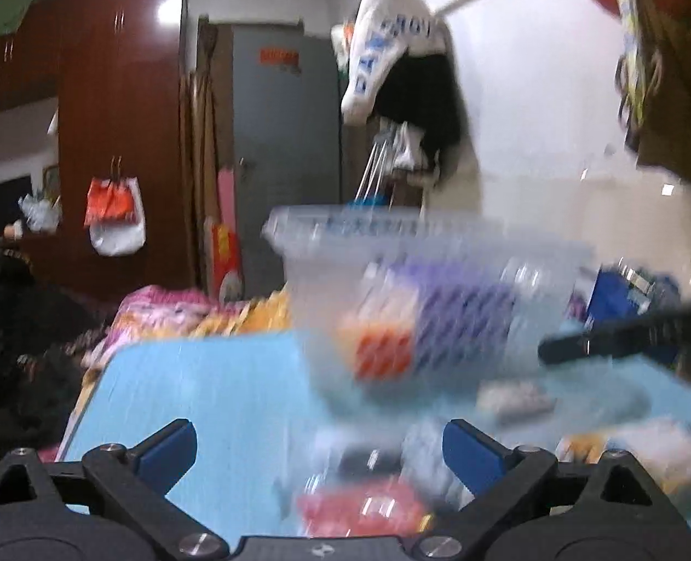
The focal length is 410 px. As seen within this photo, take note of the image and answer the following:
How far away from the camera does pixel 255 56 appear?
7.941 feet

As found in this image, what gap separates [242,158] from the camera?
257.1cm

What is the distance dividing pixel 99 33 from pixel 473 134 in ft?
7.153

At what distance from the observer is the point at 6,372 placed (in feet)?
2.177

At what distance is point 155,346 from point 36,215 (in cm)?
240.3

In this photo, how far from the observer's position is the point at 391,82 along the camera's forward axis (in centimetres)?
132.3

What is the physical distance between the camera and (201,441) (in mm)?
246

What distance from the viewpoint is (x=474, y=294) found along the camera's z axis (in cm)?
30.5

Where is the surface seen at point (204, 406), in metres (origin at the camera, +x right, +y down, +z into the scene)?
(-0.108, 0.095, 0.289)

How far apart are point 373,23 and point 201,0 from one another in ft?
6.674

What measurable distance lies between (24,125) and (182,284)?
1752 mm

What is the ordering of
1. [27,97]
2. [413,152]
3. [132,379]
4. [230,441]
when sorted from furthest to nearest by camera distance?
[27,97] > [413,152] > [132,379] > [230,441]

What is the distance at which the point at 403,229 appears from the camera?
45.2 cm

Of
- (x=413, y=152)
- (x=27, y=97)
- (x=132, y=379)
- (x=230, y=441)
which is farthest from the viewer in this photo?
(x=27, y=97)

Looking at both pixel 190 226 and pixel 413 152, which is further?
pixel 190 226

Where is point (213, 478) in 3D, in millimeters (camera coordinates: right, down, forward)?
(-78, 116, 212)

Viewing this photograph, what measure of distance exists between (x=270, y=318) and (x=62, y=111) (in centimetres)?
194.1

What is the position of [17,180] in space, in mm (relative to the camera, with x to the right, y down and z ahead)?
(-2164, -766, 2039)

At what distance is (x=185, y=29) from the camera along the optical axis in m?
2.187

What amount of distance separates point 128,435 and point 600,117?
1.156 m

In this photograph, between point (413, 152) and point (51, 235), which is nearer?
point (413, 152)

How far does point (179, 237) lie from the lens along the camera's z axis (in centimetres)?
227.5

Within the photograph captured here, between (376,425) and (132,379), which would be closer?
(376,425)
